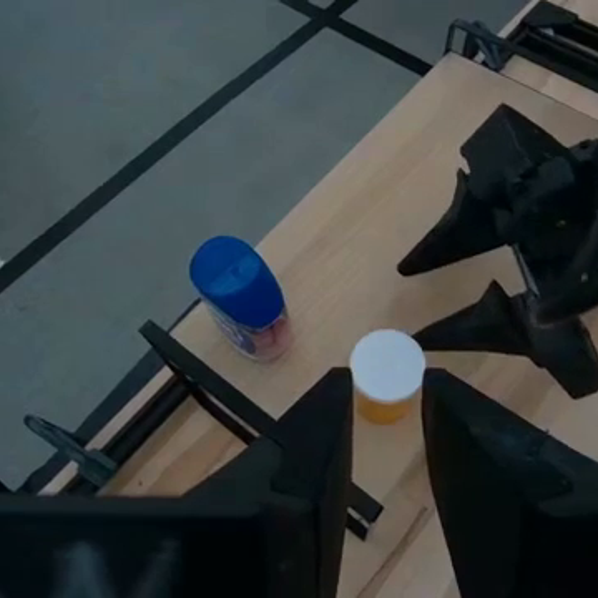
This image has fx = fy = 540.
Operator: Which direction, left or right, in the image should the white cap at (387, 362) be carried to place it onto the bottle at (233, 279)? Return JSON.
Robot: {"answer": "left"}
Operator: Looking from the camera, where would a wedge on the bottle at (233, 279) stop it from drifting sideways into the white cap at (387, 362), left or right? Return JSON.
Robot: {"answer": "right"}
